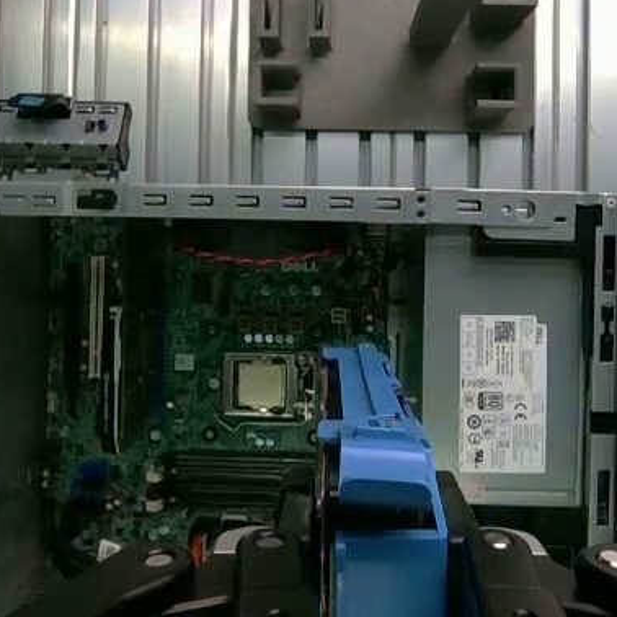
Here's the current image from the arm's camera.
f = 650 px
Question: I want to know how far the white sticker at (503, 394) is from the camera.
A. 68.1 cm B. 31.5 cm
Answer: B

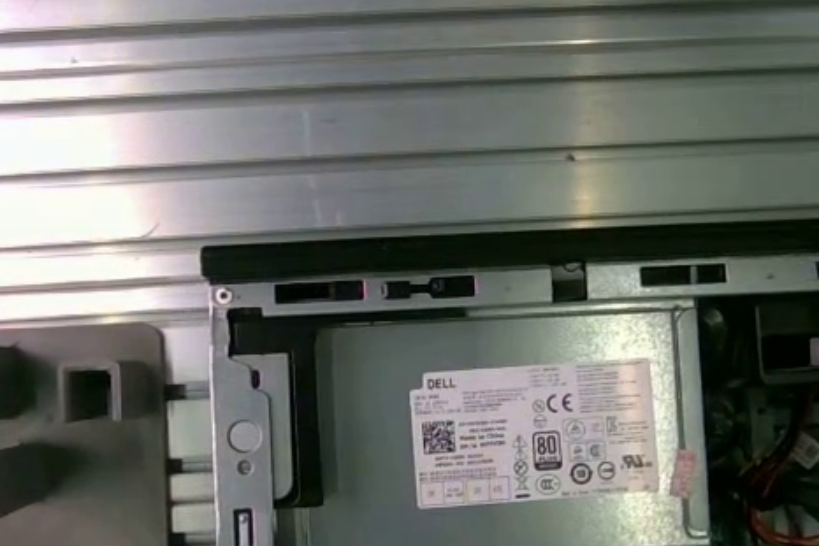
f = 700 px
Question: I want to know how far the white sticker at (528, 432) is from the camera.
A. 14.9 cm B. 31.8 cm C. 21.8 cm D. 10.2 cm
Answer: C

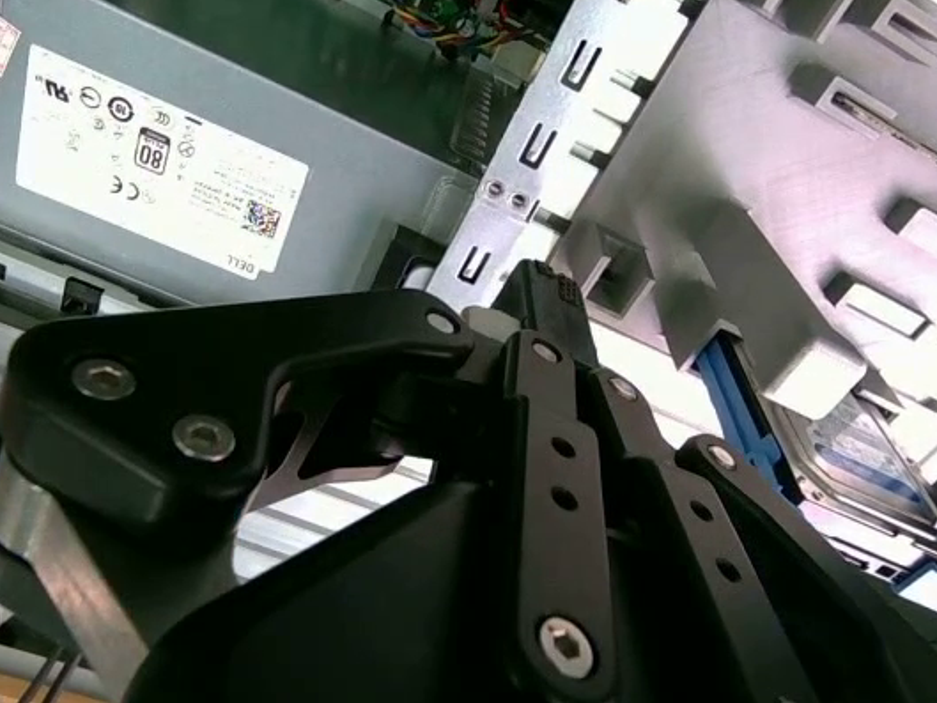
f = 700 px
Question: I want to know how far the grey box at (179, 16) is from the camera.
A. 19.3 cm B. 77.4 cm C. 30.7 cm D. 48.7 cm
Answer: A

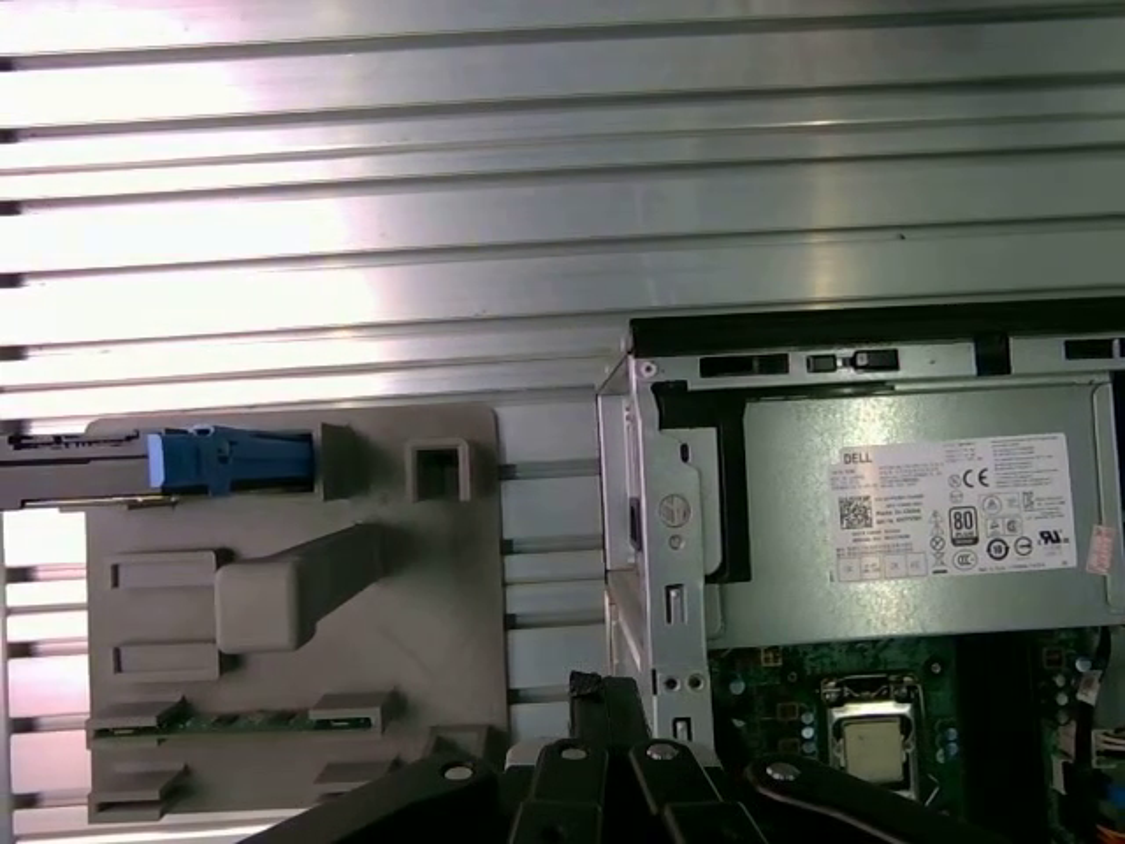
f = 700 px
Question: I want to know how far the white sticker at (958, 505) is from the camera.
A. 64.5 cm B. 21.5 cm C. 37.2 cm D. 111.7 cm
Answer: B

